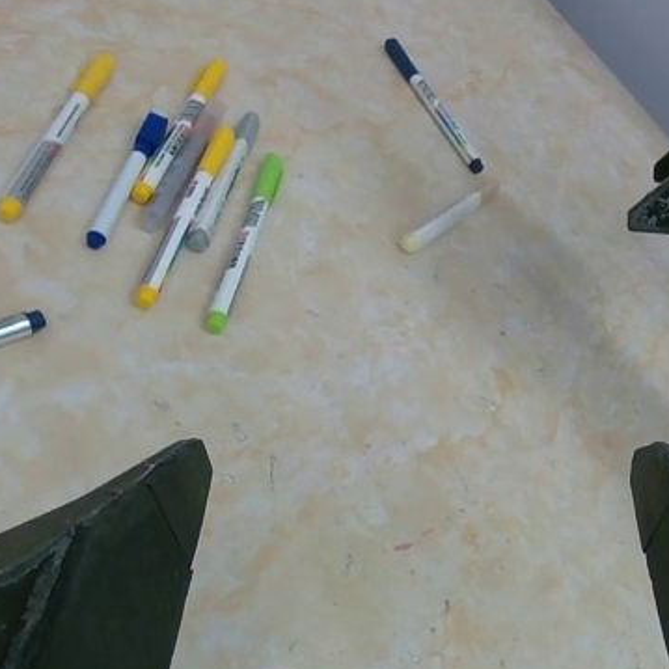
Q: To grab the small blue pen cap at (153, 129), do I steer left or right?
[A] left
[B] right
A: A
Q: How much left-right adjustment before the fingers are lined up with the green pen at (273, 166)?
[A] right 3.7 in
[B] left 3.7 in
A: B
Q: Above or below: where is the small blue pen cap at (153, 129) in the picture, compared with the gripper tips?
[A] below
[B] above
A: B
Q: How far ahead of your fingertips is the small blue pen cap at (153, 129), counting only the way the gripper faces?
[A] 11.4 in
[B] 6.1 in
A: A
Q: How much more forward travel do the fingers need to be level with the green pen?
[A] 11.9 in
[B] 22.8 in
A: A
